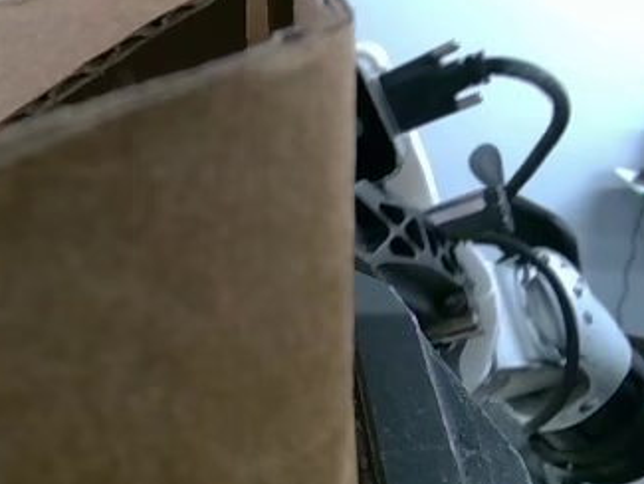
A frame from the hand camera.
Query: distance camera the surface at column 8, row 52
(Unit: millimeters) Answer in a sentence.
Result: Looking through the camera, the surface at column 8, row 52 is about 63 millimeters away.
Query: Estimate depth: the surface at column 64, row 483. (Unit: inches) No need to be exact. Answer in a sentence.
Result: In this image, the depth of the surface at column 64, row 483 is roughly 2 inches.
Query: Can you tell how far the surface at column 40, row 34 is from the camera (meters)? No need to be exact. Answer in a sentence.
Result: The z-distance from the camera to the surface at column 40, row 34 is 0.06 meters.
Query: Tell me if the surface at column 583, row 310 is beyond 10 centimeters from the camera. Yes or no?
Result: yes
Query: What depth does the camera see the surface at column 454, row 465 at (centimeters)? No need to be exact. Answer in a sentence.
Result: The camera is separated from the surface at column 454, row 465 by 7 centimeters.
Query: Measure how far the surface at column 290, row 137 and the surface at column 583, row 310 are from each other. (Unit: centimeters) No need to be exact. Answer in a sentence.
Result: The Euclidean distance from the surface at column 290, row 137 to the surface at column 583, row 310 measures 29 centimeters.
